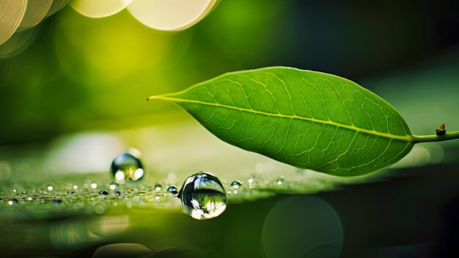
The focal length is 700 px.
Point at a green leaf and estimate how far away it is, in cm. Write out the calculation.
Pixel: (300, 120)
Opposite edges: (149, 98), (413, 142)
Apparent span = √((413 − 149)² + (142 − 98)²) = 268 px
Actual span ≈ 3.5 cm
Depth = focal length × actual span / apparent span = 700 × 3.5 / 268 = 9.1 cm
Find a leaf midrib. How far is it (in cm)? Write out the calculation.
Pixel: (290, 117)
Opposite edges: (152, 97), (411, 139)
Apparent span = √((411 − 152)² + (139 − 97)²) = 262 px
Actual span ≈ 3.4 cm
Depth = focal length × actual span / apparent span = 700 × 3.4 / 262 = 9.1 cm
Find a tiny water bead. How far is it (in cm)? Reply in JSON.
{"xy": [203, 196], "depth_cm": 9.7}
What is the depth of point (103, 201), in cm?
10.1
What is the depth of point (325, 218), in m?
0.104
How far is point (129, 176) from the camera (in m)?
0.120
